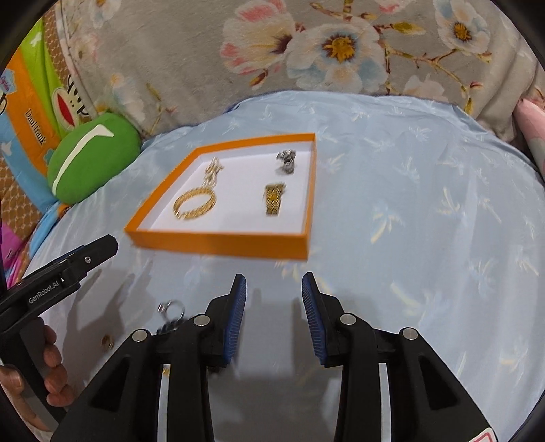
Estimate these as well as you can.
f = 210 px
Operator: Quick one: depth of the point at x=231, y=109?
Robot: I'd say 474 mm.
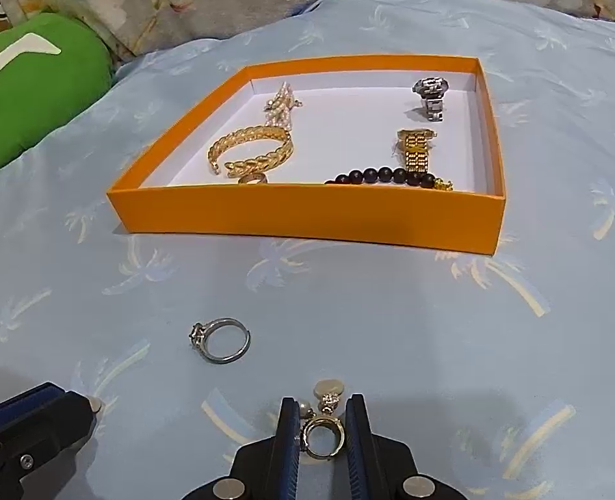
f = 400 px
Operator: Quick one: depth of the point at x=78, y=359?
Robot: I'd say 163 mm.
